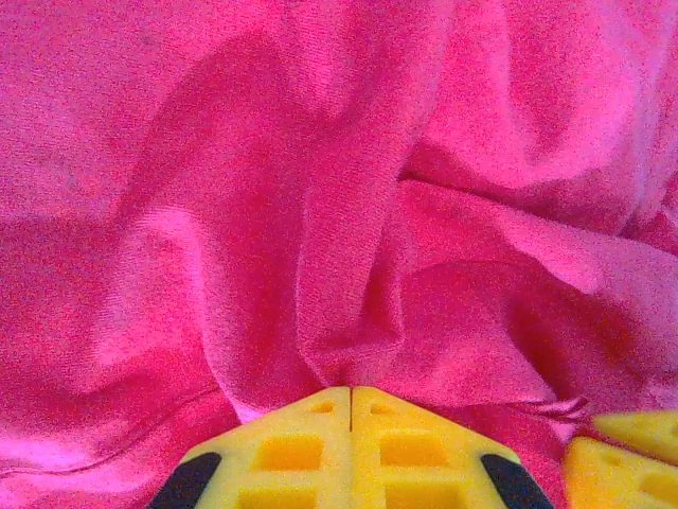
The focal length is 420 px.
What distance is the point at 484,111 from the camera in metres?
0.136

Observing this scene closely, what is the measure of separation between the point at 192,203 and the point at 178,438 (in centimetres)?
6.7

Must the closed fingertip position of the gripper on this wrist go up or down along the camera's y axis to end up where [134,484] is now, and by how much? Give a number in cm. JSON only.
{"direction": "down", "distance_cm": 2.9}

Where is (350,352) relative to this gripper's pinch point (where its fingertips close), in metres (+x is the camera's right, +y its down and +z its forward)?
(0.000, -0.007, 0.025)

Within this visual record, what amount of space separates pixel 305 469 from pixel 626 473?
0.092m

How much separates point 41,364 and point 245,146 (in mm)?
83

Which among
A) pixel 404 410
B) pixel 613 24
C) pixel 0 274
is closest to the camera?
pixel 404 410

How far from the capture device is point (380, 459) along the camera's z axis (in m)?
0.066

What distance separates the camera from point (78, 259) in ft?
0.387

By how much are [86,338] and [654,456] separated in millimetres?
169

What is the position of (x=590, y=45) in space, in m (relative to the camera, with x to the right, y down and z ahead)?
(0.083, -0.071, 0.139)

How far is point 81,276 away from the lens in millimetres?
118

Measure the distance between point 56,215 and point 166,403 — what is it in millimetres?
61

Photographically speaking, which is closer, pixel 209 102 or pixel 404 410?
pixel 404 410

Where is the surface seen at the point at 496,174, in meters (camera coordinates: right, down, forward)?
(0.052, -0.028, 0.142)

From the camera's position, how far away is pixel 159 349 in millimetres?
123

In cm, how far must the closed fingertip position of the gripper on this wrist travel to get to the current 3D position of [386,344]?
3.3

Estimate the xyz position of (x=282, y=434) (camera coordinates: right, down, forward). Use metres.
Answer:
(-0.011, 0.030, 0.070)

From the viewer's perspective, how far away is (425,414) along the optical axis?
0.248 feet

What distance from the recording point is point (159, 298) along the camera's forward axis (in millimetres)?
122

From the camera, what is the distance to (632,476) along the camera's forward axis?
10.7 cm

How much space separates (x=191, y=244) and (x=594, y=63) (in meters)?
0.145

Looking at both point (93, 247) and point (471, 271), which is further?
point (471, 271)

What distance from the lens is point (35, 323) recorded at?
111 millimetres

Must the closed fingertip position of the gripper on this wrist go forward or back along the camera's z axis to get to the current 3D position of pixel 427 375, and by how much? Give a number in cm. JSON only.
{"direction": "forward", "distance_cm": 3.9}

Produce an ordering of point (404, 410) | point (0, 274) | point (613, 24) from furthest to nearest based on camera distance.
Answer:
point (613, 24), point (0, 274), point (404, 410)
